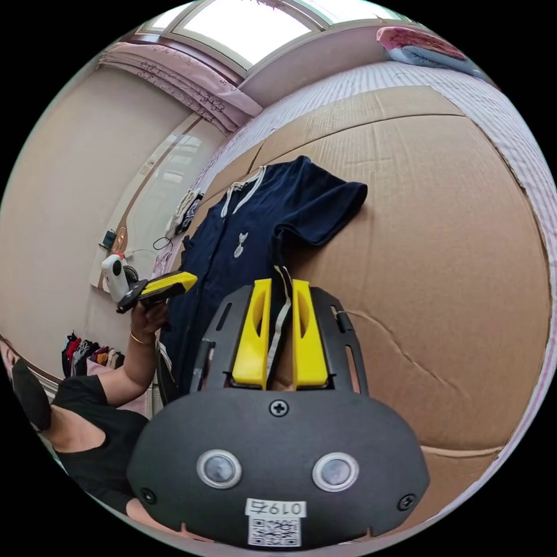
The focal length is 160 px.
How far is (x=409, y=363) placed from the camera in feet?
0.365

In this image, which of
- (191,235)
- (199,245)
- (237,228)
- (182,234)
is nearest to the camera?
(237,228)

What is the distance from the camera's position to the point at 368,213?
0.189 meters

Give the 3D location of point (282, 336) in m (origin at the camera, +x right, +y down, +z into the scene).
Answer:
(0.003, 0.071, 0.210)

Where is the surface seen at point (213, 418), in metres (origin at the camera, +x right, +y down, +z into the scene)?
(-0.021, 0.044, 0.039)

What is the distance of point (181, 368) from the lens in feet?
1.259

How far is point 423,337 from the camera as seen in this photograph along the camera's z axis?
0.110 meters

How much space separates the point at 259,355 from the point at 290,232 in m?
0.172

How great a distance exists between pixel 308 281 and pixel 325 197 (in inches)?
5.18

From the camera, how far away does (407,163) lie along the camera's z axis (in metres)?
0.159

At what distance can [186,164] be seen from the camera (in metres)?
1.330

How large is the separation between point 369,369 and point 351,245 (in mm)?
146

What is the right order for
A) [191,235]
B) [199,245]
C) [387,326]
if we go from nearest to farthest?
[387,326], [199,245], [191,235]

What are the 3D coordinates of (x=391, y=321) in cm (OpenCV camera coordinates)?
(11.0, 3.8, 13.6)

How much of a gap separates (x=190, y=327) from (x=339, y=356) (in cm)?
44.8

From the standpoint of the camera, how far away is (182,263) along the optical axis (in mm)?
630

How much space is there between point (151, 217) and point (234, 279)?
154.7 cm

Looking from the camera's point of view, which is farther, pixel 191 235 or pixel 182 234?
pixel 182 234

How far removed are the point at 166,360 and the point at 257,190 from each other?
2.354ft

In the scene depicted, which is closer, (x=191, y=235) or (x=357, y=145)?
(x=357, y=145)

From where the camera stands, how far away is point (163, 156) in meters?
1.151

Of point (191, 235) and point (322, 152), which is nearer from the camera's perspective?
point (322, 152)

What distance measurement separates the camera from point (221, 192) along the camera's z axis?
68.1 centimetres
